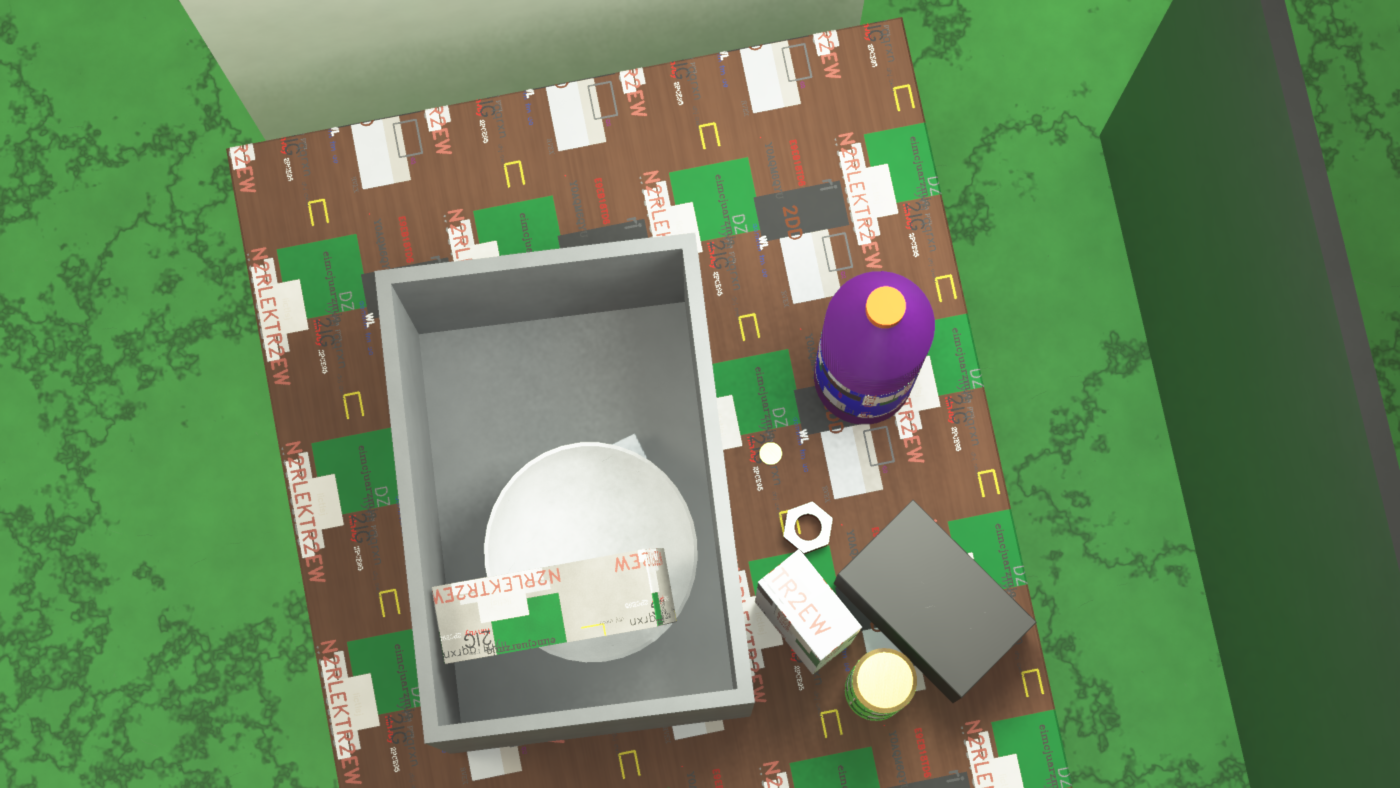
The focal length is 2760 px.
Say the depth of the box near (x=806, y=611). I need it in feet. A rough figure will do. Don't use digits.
Seven feet.
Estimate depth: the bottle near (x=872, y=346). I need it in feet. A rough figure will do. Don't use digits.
Seven feet.
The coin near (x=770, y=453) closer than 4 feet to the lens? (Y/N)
N.
